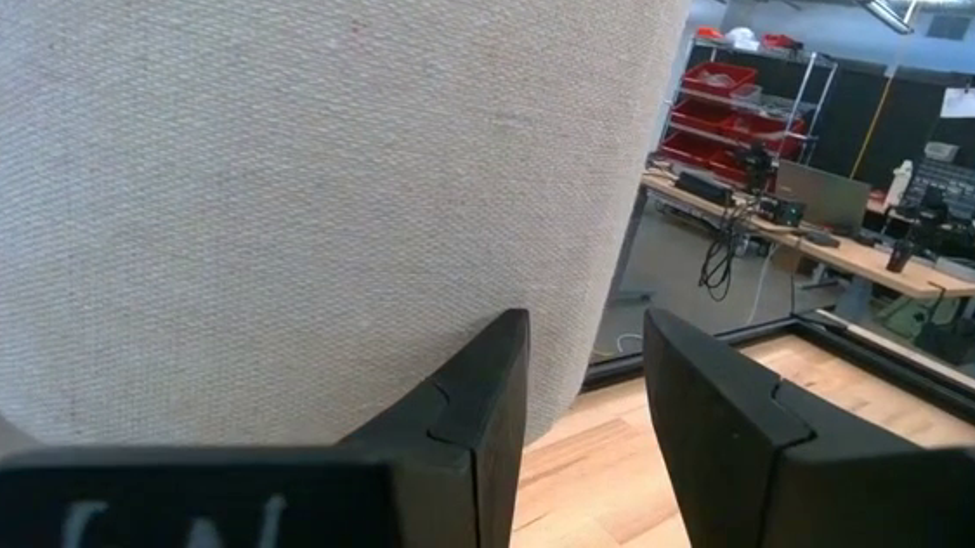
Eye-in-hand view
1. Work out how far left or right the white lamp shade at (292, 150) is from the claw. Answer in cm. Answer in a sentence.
Centering the tool tip on the white lamp shade at (292, 150) calls for a sideways translation of 5.1 centimetres left.
